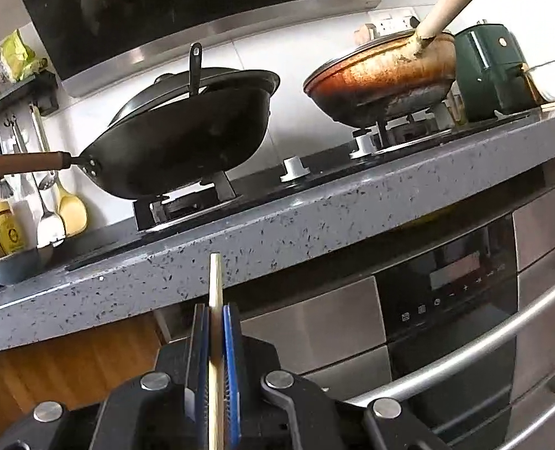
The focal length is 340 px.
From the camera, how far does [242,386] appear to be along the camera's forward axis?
0.249ft

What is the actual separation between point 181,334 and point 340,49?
0.85 metres

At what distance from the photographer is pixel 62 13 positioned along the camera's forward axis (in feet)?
1.88

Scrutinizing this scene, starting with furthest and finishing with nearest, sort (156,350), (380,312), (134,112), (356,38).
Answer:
1. (356,38)
2. (134,112)
3. (380,312)
4. (156,350)

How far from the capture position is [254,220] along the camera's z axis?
262mm

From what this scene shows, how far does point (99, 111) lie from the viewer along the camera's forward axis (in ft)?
2.56

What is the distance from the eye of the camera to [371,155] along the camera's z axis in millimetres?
434

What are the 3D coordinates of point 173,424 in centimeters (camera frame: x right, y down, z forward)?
(-2.1, 4.4, 6.3)

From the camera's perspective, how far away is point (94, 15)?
611 mm

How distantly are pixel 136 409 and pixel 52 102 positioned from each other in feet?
3.14

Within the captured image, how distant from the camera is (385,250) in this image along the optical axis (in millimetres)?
337

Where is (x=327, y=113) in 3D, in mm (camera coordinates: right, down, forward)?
(103, -215, 637)

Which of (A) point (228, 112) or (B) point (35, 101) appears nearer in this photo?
(A) point (228, 112)

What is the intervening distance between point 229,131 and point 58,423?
0.46 meters

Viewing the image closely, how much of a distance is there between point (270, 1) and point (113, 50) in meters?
0.41

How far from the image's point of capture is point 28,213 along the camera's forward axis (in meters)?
0.76

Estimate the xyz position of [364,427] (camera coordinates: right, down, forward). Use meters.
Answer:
(0.022, 0.046, 0.068)

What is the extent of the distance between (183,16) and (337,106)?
454 millimetres

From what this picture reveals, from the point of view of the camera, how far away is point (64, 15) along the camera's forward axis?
22.72 inches

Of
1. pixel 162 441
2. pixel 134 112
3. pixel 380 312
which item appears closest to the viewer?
pixel 162 441

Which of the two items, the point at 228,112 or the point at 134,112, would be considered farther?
the point at 228,112

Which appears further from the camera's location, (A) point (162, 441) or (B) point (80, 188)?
(B) point (80, 188)

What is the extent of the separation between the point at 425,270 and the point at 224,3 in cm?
75.0
